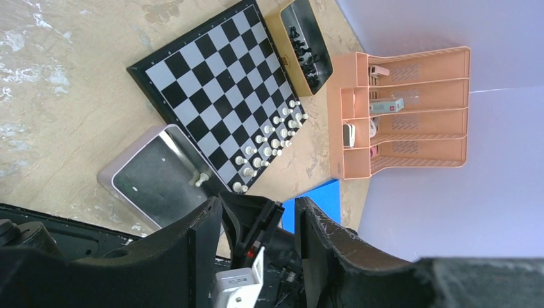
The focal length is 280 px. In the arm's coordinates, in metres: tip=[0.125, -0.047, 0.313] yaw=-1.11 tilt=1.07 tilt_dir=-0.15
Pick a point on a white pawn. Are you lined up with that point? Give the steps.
White pawn: pixel (240, 160)
Going straight down, the gripper lands at: (100, 170)
Offset right in the image ~ 0.220 m
Offset up in the image ~ 0.006 m
Image right, in the arm's axes = (cos(yaw), sin(yaw)) = (cos(-1.11), sin(-1.11)) = (0.445, -0.896)
Image up, in the arm's axes = (-sin(yaw), cos(yaw)) = (0.896, 0.445)
Move = offset right * image right + offset up * image up = 0.220 * (0.445, -0.896) + 0.006 * (0.896, 0.445) = (0.103, -0.194) m
Goal = tip + move = (0.125, -0.047) + (0.103, -0.194) = (0.228, -0.241) m
Length of the move = sqrt(0.103**2 + (-0.194)**2) = 0.220 m
Lined up (within 0.02 m)? 0.220 >= 0.02, so no
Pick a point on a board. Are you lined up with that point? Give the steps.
Board: pixel (212, 79)
Going straight down, the gripper lands at: (100, 170)
Offset right in the image ~ 0.162 m
Offset up in the image ~ 0.142 m
Image right, in the arm's axes = (cos(yaw), sin(yaw)) = (cos(-1.11), sin(-1.11)) = (0.445, -0.896)
Image up, in the arm's axes = (-sin(yaw), cos(yaw)) = (0.896, 0.445)
Move = offset right * image right + offset up * image up = 0.162 * (0.445, -0.896) + 0.142 * (0.896, 0.445) = (0.199, -0.082) m
Goal = tip + move = (0.125, -0.047) + (0.199, -0.082) = (0.324, -0.129) m
Length of the move = sqrt(0.199**2 + (-0.082)**2) = 0.215 m
Lined up (within 0.02 m)? 0.215 >= 0.02, so no
